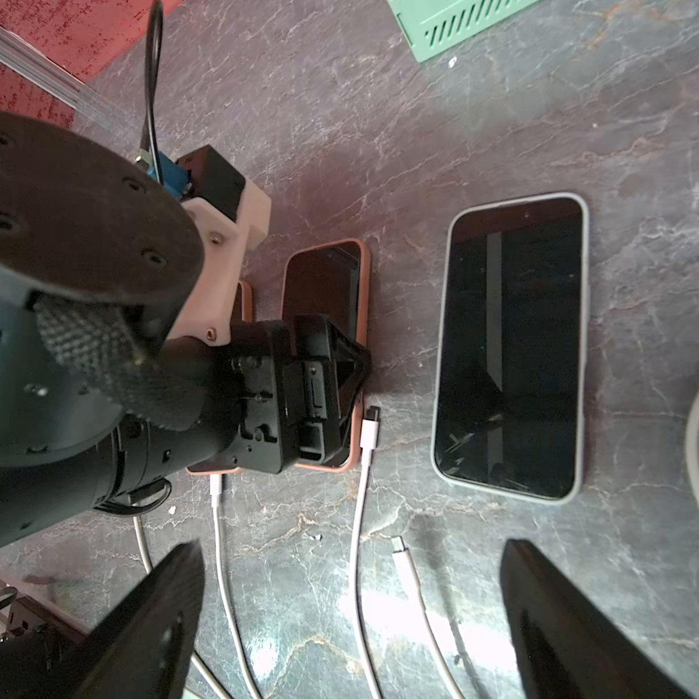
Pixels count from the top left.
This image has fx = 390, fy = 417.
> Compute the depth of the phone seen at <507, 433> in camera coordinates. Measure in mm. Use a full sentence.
The estimated depth of the phone seen at <507, 433> from the camera is 205 mm.
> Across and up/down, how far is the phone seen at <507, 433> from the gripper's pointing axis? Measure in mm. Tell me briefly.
You'd move 83 mm to the right and 43 mm down.
